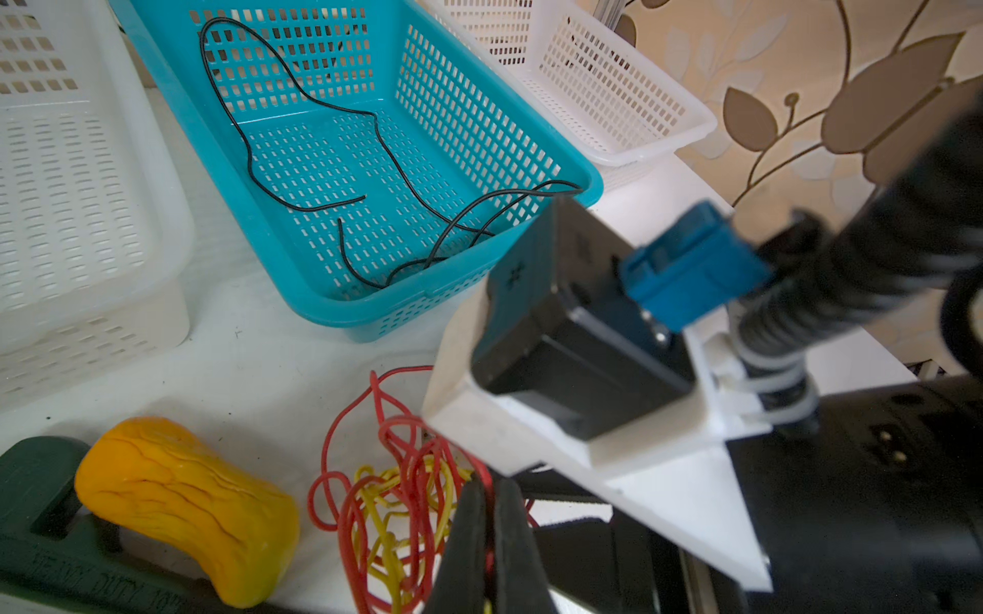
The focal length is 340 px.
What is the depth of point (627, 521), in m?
0.097
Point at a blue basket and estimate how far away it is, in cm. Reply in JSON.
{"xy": [370, 54], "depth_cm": 40.9}
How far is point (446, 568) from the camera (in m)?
0.065
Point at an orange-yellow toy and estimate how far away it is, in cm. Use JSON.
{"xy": [151, 480], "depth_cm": 17.0}
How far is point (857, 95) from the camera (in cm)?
45.1
